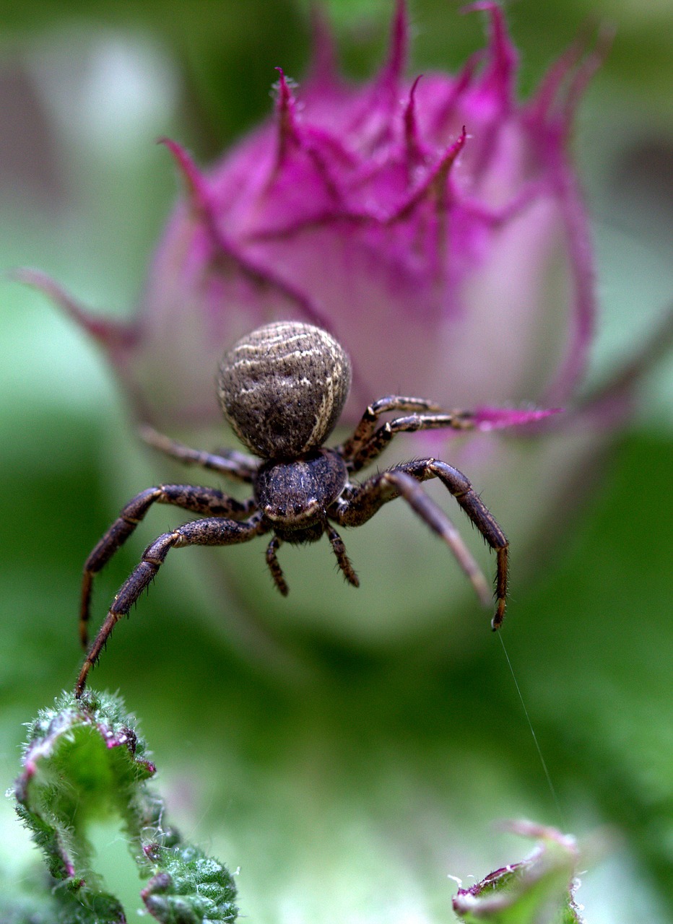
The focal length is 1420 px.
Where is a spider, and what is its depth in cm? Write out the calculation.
Position in the image: (293, 472)
Edge pixels: (86, 561), (474, 424)
Span in pixels = sqrt((474 - 86)**2 + (561 - 424)**2) = 411 px
True span ~ 1.3 cm
Depth = focal length * true span / span in pixels = 1420 * 1.3 / 411 = 4.5 cm
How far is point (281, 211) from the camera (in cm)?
4.2
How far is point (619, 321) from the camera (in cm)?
5.8
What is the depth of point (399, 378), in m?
0.044
